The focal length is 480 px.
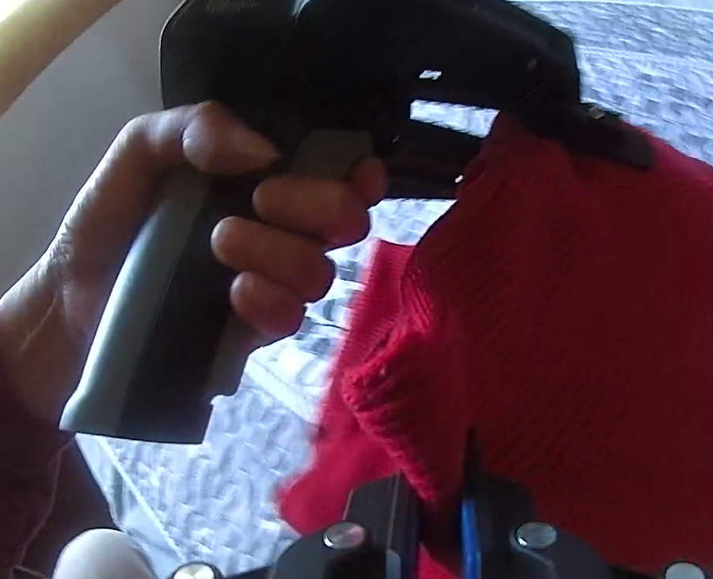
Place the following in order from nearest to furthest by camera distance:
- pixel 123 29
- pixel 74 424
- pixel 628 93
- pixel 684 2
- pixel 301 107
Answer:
pixel 74 424
pixel 301 107
pixel 628 93
pixel 684 2
pixel 123 29

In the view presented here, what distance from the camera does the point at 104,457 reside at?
0.455m

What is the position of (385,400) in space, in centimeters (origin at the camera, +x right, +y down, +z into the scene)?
(0.6, 2.3, 10.0)

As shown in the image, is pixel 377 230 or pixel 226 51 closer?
pixel 226 51

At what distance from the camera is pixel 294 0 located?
11.9 cm

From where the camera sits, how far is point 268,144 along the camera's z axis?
0.131m

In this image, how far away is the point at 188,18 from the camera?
11.2 centimetres

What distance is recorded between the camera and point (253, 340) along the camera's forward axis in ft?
0.434

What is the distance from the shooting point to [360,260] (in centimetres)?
40.7

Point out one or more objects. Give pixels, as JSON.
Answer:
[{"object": "red knitted garment", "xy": [632, 314]}]

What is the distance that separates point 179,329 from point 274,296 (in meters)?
0.027

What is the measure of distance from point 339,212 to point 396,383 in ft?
0.180

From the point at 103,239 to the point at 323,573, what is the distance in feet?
0.378

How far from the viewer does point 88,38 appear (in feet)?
3.344

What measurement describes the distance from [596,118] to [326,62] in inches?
4.15

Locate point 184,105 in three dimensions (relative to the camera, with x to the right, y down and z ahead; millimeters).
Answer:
(-55, -58, 138)

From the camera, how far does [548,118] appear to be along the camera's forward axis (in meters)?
0.160

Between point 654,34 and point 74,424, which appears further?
point 654,34
